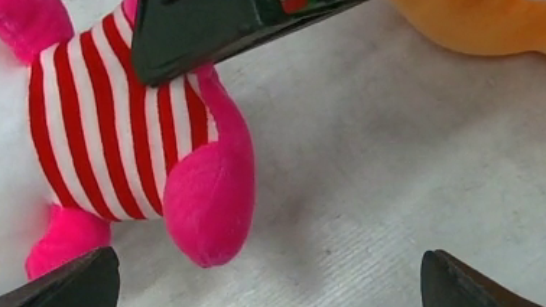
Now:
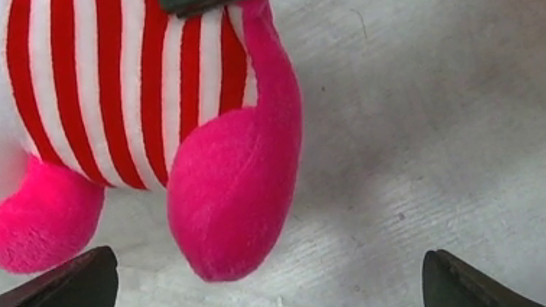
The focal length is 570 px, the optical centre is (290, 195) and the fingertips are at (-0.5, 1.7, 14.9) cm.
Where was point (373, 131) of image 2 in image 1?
[292, 184]
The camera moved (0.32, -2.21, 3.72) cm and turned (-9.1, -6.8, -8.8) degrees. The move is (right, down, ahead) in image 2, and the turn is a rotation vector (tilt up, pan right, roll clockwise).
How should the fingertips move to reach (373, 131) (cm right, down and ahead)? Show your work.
In image 1: (292, 184)
Lens distortion: small
Without the rotation = (292, 184) rotated by (9.1, 6.8, 8.8) degrees = (369, 98)
Parallax in y = 98 − 131 = -33 px
Pixels from centre = 98 − 195 = -97 px
Depth = (focal length × move down − pixels from centre × move ahead) ÷ parallax = (570 × (-2.21) − (-97) × 3.72) ÷ (-33) = (-1259.7 − (-360.84)) ÷ (-33) = -898.86 ÷ (-33) = 27.2 cm
Right of the camera = (x − centre x) × depth ÷ focal length = (373 − 290) × 27.2 ÷ 570 = 4.0 cm
Down from the camera = (y − centre y) × depth ÷ focal length = (131 − 195) × 27.2 ÷ 570 = -3.1 cm
From the fingertips = (right, down, depth) − fingertips = (4.0, -3.1, 27.2) − (-0.5, 1.7, 14.9) = (4.5, -4.8, 12.3) cm
Between the fingers? no
